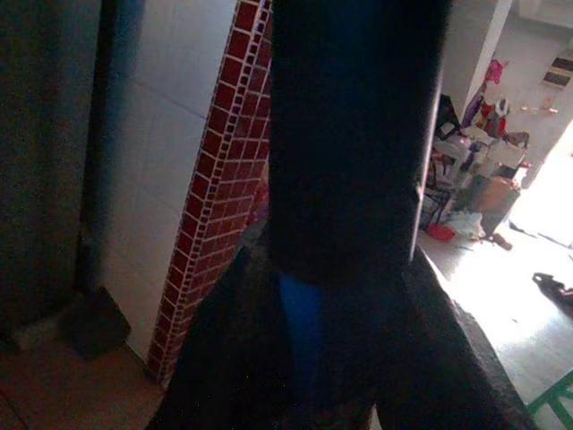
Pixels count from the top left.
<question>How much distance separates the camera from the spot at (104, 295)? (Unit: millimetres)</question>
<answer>1069 millimetres</answer>
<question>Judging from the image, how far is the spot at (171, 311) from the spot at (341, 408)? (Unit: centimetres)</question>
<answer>91.2 centimetres</answer>
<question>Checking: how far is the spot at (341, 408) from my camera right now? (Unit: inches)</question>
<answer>2.8 inches</answer>
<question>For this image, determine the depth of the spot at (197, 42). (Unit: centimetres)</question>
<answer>75.6 centimetres</answer>
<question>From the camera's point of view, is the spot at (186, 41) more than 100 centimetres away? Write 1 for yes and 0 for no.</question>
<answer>0</answer>
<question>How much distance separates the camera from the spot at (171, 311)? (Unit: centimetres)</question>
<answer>90.7 centimetres</answer>
